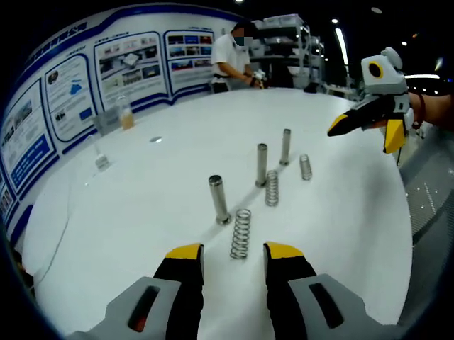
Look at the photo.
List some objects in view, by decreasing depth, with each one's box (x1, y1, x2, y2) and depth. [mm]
1. clear plastic bottle: [116, 95, 135, 130], 574 mm
2. metal pin: [299, 154, 312, 181], 209 mm
3. metal pin: [279, 129, 291, 166], 199 mm
4. metal pin: [255, 143, 267, 188], 193 mm
5. metal coil spring: [265, 170, 279, 207], 181 mm
6. metal pin: [209, 175, 231, 225], 150 mm
7. metal coil spring: [230, 209, 251, 259], 136 mm

